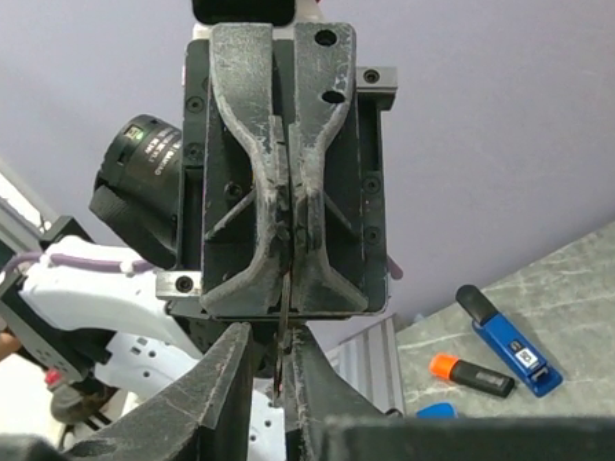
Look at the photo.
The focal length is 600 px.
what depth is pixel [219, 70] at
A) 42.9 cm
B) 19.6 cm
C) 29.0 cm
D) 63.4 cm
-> B
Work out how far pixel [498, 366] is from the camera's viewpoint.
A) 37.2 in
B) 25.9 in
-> B
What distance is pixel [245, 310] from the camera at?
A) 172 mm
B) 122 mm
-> A
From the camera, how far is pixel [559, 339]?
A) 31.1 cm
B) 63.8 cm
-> B
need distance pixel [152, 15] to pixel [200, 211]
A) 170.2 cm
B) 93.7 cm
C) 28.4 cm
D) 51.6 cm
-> D
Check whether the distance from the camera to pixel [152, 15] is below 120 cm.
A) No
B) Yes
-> B
